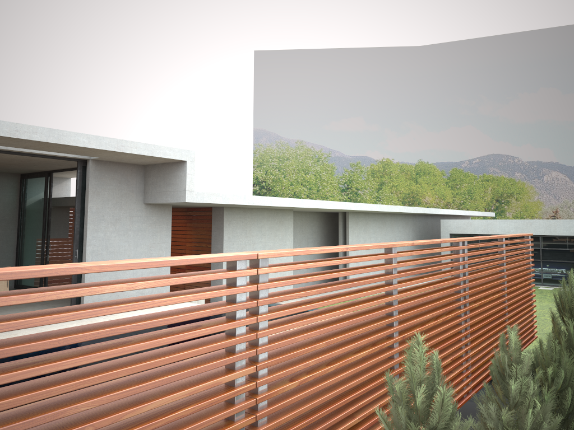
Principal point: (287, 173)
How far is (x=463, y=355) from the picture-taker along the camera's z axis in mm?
5424

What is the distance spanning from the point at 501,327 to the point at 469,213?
21.6m

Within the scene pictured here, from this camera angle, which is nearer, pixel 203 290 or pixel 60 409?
pixel 60 409

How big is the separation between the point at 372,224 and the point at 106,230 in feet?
41.7

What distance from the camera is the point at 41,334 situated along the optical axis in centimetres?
187

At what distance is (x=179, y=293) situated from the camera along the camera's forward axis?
7.75 feet

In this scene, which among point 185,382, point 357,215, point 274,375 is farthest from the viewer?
point 357,215

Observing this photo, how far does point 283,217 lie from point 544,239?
11.9 metres

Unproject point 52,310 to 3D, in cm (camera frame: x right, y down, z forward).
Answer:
(-90, 53, 190)

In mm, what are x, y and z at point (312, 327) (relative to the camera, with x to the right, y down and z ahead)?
(167, 1010, 3249)

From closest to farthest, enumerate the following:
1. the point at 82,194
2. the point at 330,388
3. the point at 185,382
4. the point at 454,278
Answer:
the point at 185,382, the point at 330,388, the point at 454,278, the point at 82,194

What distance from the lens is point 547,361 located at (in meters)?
5.41

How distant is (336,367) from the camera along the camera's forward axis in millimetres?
3295

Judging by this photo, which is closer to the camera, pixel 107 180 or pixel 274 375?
pixel 274 375

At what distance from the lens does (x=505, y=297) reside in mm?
6952

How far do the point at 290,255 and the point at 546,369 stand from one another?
390 cm

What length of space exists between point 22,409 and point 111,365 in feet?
1.17

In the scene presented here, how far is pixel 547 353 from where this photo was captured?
5271mm

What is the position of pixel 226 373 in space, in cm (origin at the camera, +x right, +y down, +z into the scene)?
(-31, 102, 253)

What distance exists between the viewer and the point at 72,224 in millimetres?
15902

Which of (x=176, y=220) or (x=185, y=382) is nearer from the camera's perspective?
(x=185, y=382)

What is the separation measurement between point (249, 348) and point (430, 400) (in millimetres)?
984

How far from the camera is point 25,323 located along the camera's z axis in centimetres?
172
